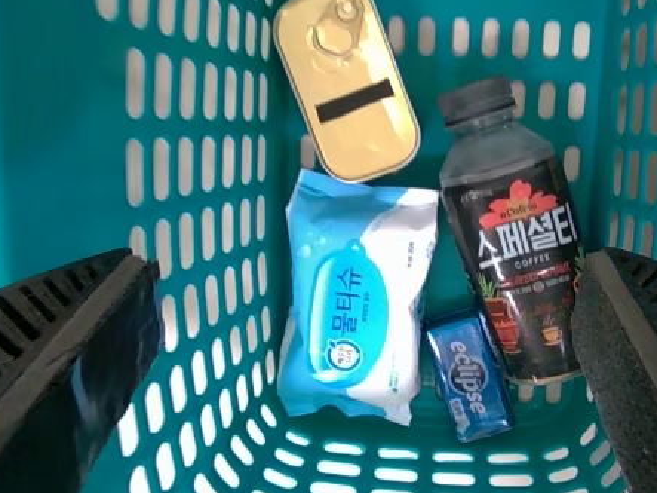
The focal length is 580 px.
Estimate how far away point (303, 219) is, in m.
0.323
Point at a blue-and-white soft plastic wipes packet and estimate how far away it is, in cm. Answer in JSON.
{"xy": [355, 297], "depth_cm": 31.9}
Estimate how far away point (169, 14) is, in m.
0.235
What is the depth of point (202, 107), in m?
0.266
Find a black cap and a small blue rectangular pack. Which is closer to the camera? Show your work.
Black cap: at (478, 101), depth ≈ 29.8 cm
Small blue rectangular pack: at (467, 379), depth ≈ 35.3 cm
Depths: 29.8 < 35.3
Closer: black cap
